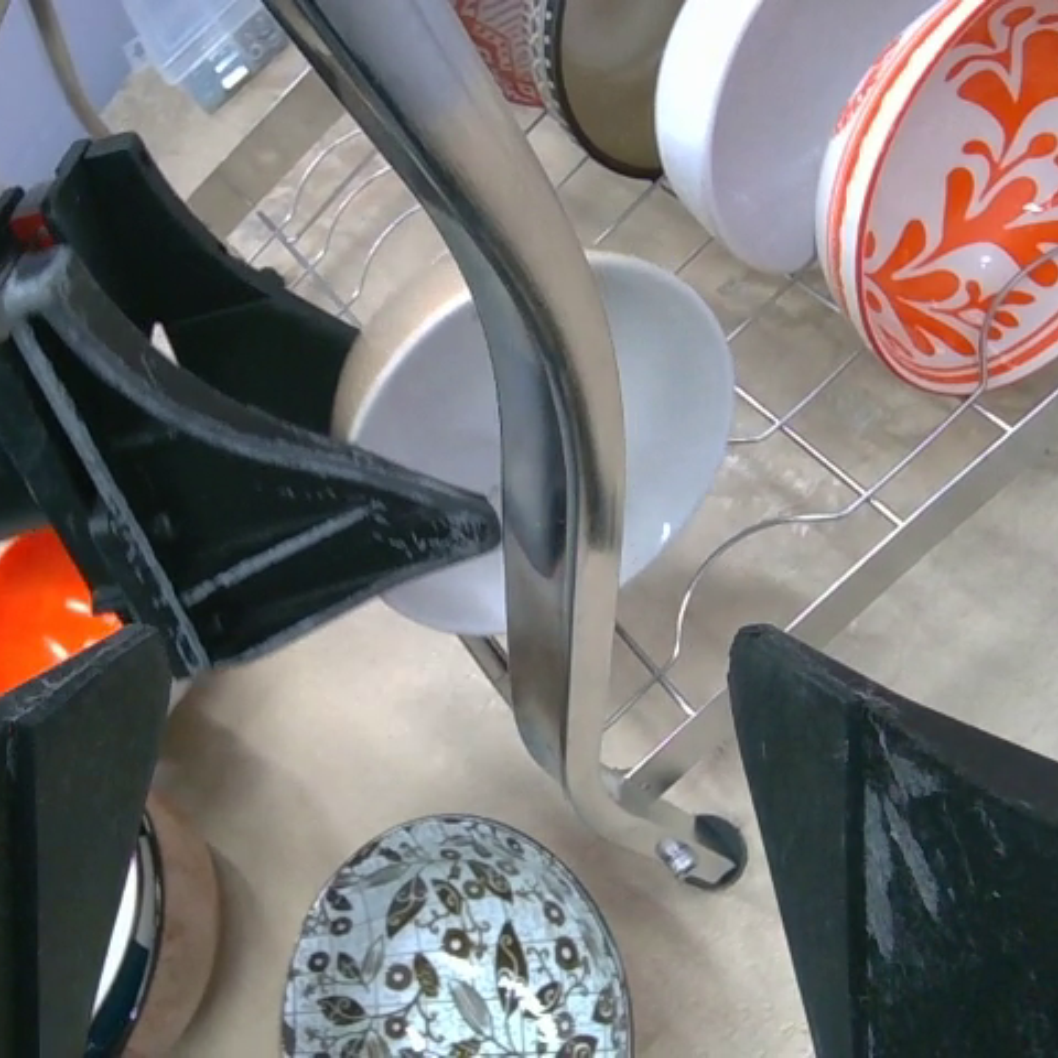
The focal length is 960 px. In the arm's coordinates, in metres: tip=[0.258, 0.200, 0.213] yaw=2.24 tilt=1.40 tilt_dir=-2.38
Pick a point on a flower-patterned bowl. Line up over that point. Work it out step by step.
Flower-patterned bowl: at (457, 959)
Where the gripper would land: (540, 701)
Error right in the picture: about -0.094 m
Error up in the picture: about -0.032 m
Picture right, in the arm's axes = (cos(yaw), sin(yaw)) = (cos(2.24), sin(2.24)) = (-0.620, 0.784)
Picture up, in the arm's axes = (-sin(yaw), cos(yaw)) = (-0.784, -0.620)
Move = error right * picture right + error up * picture up = -0.094 * (-0.620, 0.784) + (-0.032) * (-0.784, -0.620) = (0.083, -0.054) m
Goal = tip + move = (0.258, 0.200) + (0.083, -0.054) = (0.341, 0.146) m
Length of the move = sqrt(0.083^2 + (-0.054)^2) = 0.099 m
Lined up already (within 0.02 m)? 0.099 >= 0.02, so no
